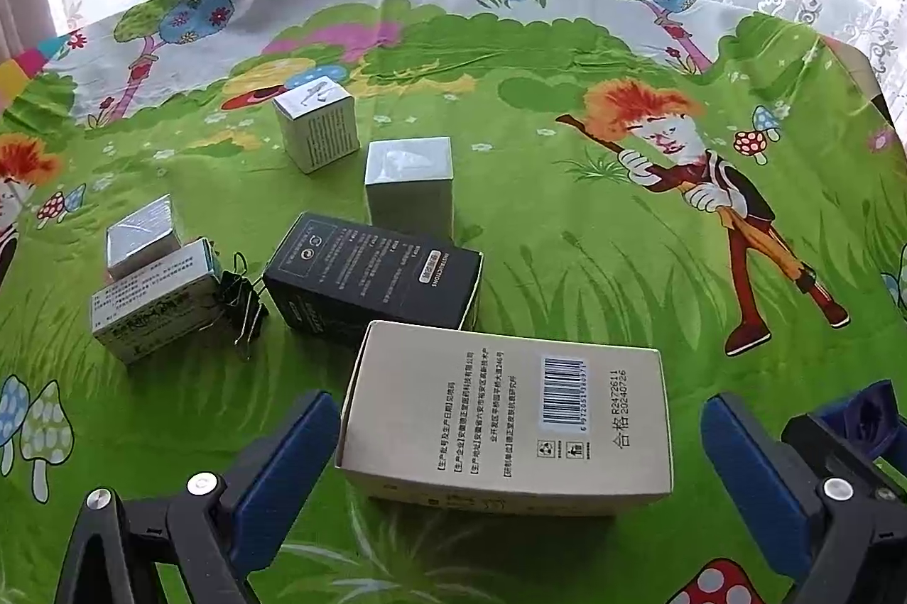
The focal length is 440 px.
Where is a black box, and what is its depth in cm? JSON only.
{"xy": [378, 282], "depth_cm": 15.6}
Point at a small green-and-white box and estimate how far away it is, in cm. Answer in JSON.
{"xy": [158, 304], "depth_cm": 14.3}
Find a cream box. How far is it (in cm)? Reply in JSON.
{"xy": [509, 417], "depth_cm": 12.0}
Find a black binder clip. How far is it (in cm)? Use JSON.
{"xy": [243, 300], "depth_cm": 16.4}
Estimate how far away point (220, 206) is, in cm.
22.0
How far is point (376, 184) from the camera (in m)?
0.18
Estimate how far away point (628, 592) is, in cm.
12.9
